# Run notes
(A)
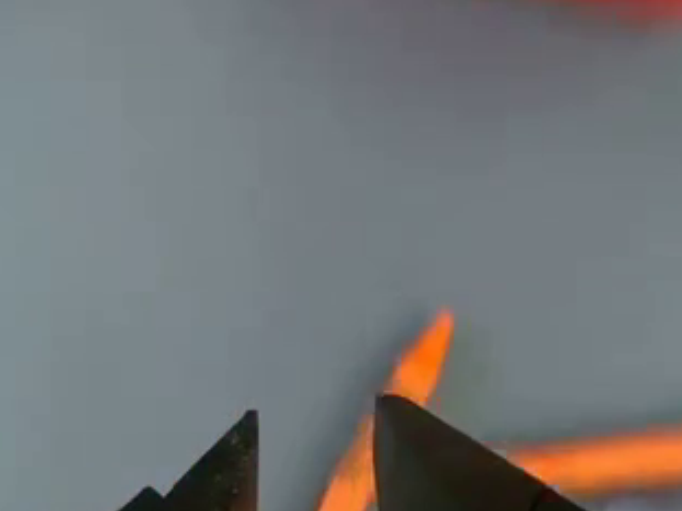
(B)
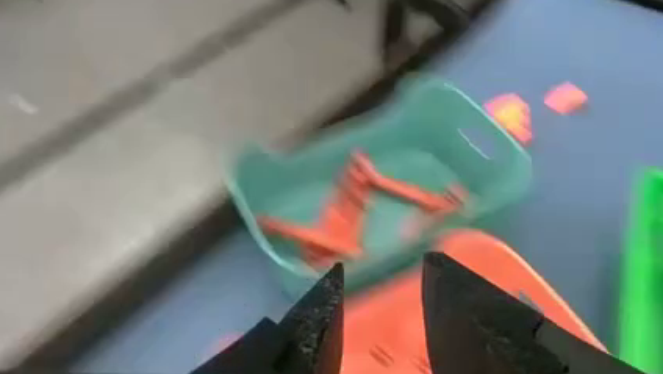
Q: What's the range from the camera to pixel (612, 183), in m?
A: 0.345 m.
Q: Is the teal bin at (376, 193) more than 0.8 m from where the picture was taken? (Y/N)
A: N.
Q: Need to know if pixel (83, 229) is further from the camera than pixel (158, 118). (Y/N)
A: N.
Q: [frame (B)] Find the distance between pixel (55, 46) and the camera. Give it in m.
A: 1.992 m.
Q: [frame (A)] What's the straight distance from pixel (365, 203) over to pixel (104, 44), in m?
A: 0.066 m.
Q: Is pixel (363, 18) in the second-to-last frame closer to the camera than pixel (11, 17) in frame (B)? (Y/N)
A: Y.
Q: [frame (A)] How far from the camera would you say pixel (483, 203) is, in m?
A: 0.160 m.
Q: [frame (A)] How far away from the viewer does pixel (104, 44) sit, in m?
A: 0.151 m.
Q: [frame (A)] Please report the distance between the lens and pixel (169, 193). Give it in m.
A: 0.153 m.
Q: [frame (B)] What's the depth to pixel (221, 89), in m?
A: 1.772 m.
